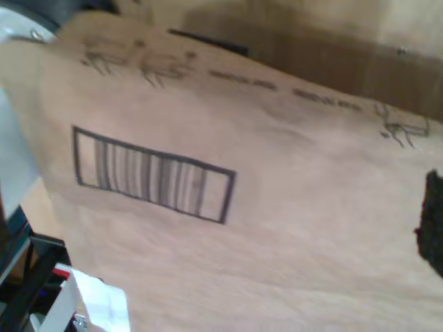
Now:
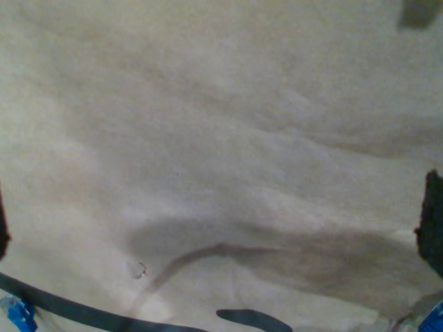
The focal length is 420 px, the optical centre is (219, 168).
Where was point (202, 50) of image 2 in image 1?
out of view
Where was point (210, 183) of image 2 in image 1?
out of view
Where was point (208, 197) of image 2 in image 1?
out of view
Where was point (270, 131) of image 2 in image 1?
out of view
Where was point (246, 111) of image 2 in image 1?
out of view
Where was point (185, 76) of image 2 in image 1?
out of view
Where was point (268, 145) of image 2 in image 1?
out of view
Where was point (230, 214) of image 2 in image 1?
out of view
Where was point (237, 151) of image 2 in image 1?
out of view
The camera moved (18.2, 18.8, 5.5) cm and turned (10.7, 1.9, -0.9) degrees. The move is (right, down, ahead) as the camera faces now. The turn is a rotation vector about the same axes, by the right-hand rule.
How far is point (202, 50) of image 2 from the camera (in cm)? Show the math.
Match in image 1: out of view, so can't triangulate
Estimated depth ≈ 18.6 cm
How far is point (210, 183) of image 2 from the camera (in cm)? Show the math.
Match in image 1: out of view, so can't triangulate
Estimated depth ≈ 22.6 cm
